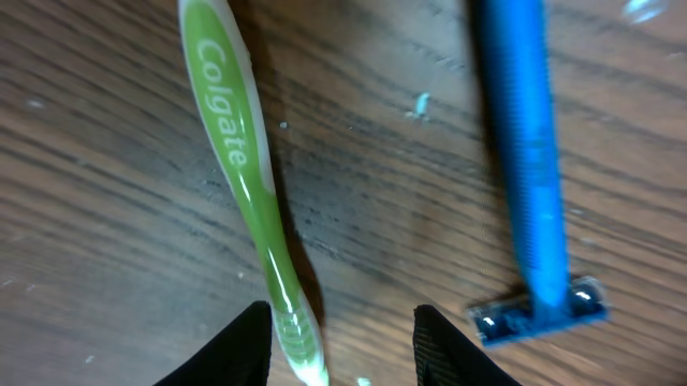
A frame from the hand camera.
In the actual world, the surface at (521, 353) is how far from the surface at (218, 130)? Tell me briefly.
approx 14.1 cm

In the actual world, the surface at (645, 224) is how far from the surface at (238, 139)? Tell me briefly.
approx 12.9 cm

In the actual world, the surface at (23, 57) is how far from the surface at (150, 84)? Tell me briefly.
approx 2.8 cm

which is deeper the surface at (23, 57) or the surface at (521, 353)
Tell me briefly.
That would be the surface at (521, 353).

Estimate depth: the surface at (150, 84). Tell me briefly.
Approximately 8.5 cm.

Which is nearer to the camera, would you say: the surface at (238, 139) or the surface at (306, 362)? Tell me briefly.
The closer one is the surface at (238, 139).

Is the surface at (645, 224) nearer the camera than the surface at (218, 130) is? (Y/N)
N

